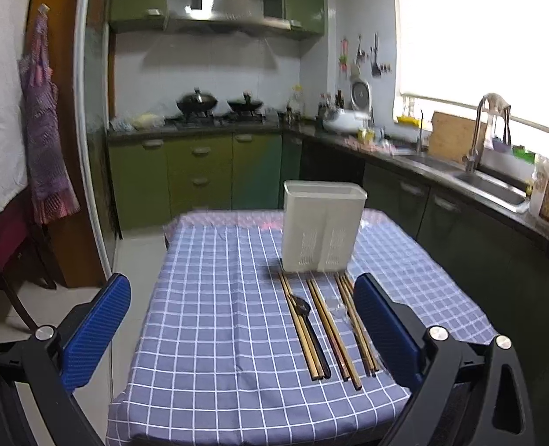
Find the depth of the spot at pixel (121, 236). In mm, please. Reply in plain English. 1821 mm.
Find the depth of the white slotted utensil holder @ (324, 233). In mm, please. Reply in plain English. 480 mm.
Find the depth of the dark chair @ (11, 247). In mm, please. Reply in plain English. 795 mm.
